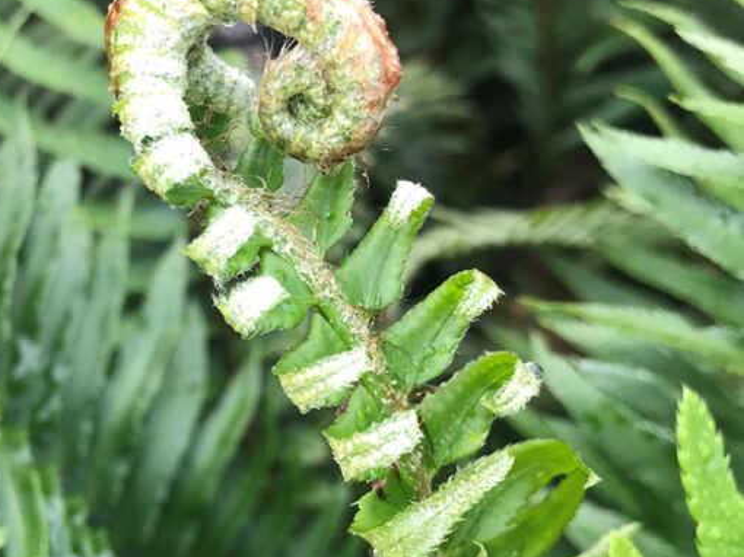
(1) From the camera, how far is the unfurling fiddlehead seen at (340, 299) in centimeters? Format: JSON
Solution: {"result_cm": 22.4}
(2) The spot at pixel (347, 285) or the spot at pixel (31, 553), which one's closer? Format: JSON
Solution: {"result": "spot at pixel (347, 285)"}
(3) What is the direct line distance between the unfurling fiddlehead seen at (340, 299) and the fern crozier spiral seen at (293, 82) in centimeters? Format: JSON
Solution: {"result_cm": 3.1}
(4) So how far is the spot at pixel (347, 285) from the spot at pixel (155, 25) in centimeters? Format: JSON
Solution: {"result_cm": 4.7}
